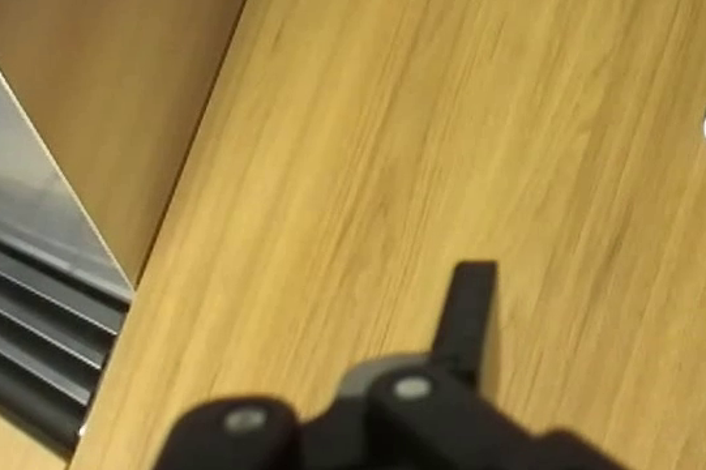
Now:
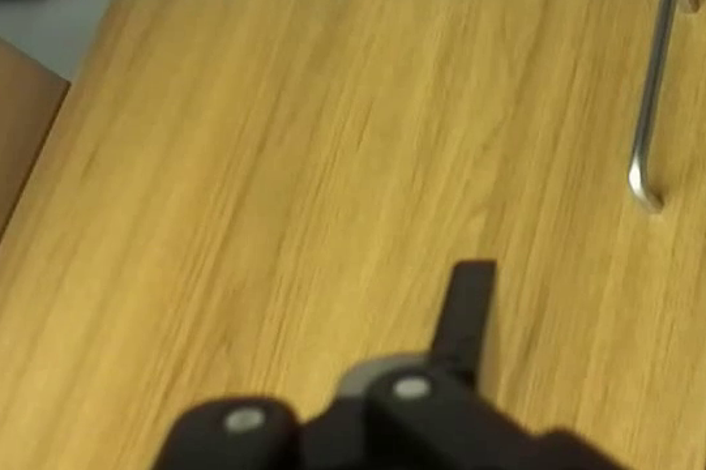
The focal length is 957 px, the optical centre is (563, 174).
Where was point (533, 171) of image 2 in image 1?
[631, 100]
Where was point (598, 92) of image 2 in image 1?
[693, 36]
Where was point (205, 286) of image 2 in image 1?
[368, 159]
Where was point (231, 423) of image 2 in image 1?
on the gripper
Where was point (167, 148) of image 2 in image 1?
[339, 33]
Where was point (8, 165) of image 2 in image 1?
[214, 34]
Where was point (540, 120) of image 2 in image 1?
[642, 55]
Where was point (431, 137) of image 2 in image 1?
[551, 57]
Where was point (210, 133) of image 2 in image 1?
[373, 26]
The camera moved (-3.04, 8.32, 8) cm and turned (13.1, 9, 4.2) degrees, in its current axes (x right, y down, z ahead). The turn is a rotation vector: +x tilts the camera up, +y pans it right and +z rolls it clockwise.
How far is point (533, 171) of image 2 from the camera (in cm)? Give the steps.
Same point in image 1: (631, 100)
Lens distortion: small
With the camera's turn undone = (631, 100) rotated by (-13.1, -9, -4.2) degrees = (482, 321)
Parallax in y = 321 − 171 = 150 px
Pixels from centre = 321 − 174 = 147 px
Depth = (focal length × move down − pixels from centre × move ahead) ÷ parallax = (957 × 8.32 − 147 × 8) ÷ 150 = (7962.24 − 1176) ÷ 150 = 6786.24 ÷ 150 = 45.2 cm
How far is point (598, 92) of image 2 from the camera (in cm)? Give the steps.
Same point in image 1: (693, 36)
Lens distortion: small
With the camera's turn undone = (693, 36) rotated by (-13.1, -9, -4.2) degrees = (539, 253)
Parallax in y = 253 − 92 = 161 px
Pixels from centre = 253 − 174 = 79 px
Depth = (focal length × move down − pixels from centre × move ahead) ÷ parallax = (957 × 8.32 − 79 × 8) ÷ 161 = (7962.24 − 632) ÷ 161 = 7330.24 ÷ 161 = 45.5 cm
